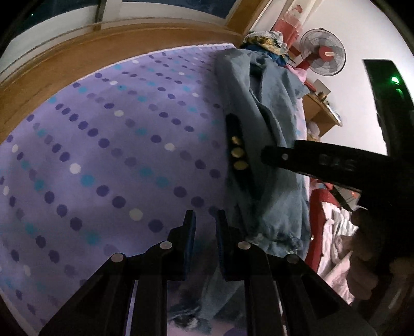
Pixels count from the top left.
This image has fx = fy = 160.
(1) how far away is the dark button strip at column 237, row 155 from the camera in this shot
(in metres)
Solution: 0.220 m
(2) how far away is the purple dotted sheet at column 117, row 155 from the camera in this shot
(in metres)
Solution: 0.152 m
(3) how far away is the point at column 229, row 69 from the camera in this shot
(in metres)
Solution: 0.297 m
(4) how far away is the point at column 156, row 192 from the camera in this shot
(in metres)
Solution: 0.154 m
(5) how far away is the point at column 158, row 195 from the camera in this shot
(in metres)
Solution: 0.154 m
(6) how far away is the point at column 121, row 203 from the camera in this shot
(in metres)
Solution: 0.134 m
